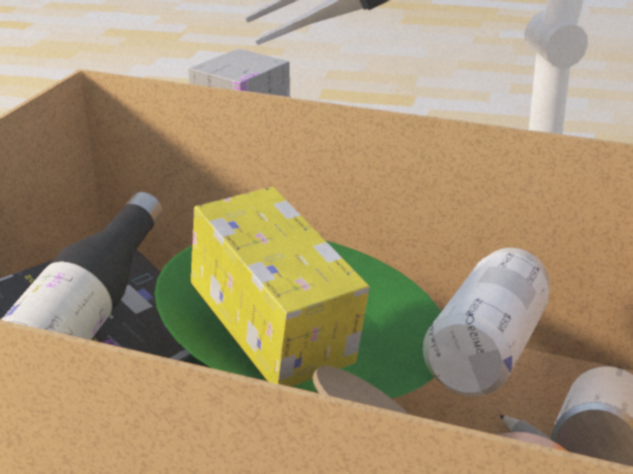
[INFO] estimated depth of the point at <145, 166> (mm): 1034
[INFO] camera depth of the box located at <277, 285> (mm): 684
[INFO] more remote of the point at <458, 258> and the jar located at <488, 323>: point at <458, 258>
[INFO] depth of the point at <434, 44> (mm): 1736
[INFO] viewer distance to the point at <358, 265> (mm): 890
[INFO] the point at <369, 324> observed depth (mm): 838
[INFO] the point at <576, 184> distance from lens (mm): 874
